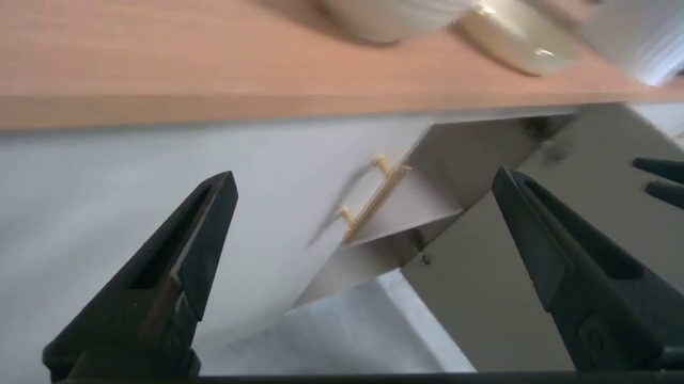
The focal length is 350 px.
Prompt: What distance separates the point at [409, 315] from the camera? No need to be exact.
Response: around 1.06 m

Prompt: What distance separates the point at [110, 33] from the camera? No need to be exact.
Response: around 0.16 m

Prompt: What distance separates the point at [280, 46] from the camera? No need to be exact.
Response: around 0.20 m

